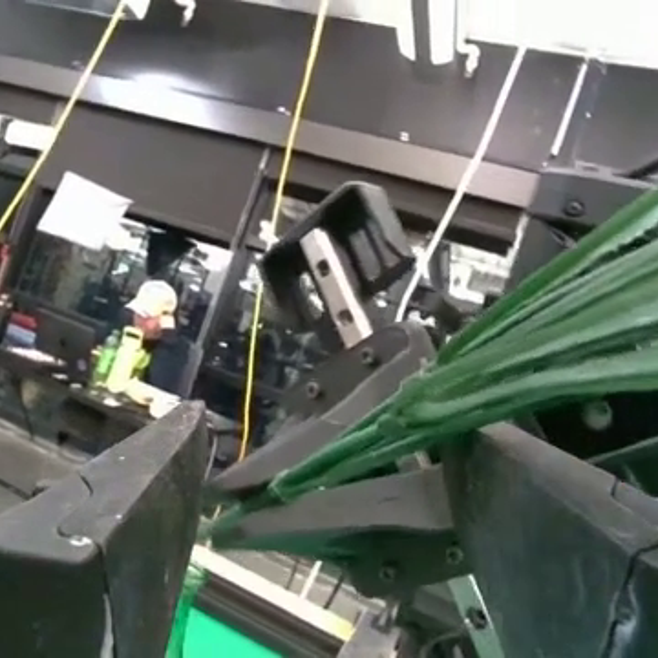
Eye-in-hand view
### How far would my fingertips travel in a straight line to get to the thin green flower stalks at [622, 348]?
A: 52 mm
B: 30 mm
A

